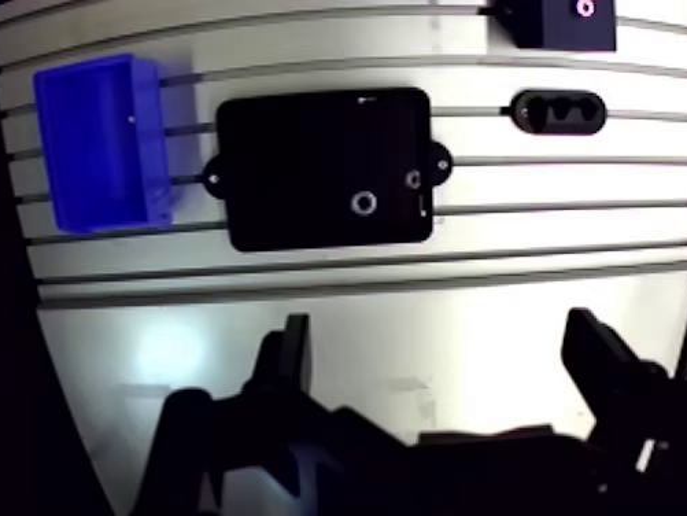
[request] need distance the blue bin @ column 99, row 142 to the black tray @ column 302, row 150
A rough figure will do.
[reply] About 21 centimetres
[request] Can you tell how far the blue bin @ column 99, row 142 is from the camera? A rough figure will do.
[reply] About 49 centimetres
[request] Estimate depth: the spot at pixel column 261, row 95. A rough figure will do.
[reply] About 48 centimetres
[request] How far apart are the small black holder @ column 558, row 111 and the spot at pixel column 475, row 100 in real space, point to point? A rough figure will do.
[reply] About 8 centimetres
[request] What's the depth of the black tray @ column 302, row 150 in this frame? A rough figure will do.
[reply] About 49 centimetres
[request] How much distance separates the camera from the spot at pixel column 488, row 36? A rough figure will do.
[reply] About 46 centimetres
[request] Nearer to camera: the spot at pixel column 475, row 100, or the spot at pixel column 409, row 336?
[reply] The spot at pixel column 475, row 100
